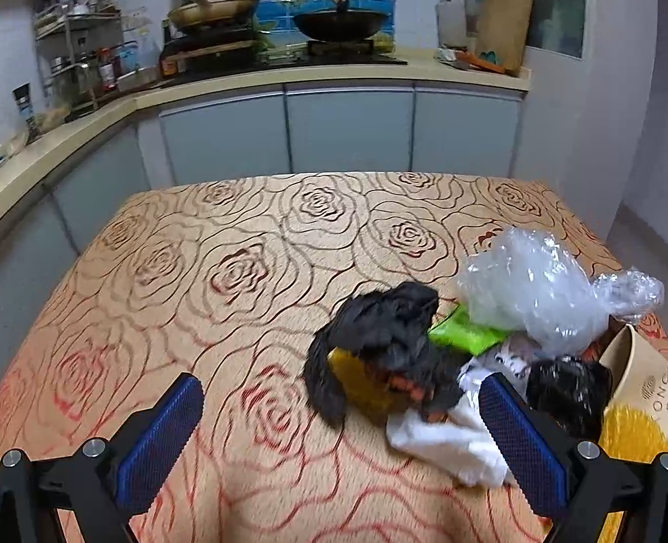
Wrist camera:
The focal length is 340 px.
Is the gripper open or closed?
It is open.
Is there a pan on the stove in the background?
Yes, there is.
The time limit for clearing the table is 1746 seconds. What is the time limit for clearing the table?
The time limit is 1746 seconds.
Which sits in front relative to the camera, the rose-patterned table located at (240, 269) or the kitchen counter located at (283, 77)?
The rose-patterned table
Tell me which of the black plastic bag located at (383, 331) and the spot at pixel (454, 227) is more distant from the lens.
The spot at pixel (454, 227)
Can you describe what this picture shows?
A robot gripper reaches over a rose-patterned table with a pile of crumpled bags, wrappers and other litter on its right side, in a kitchen with a curved counter behind.
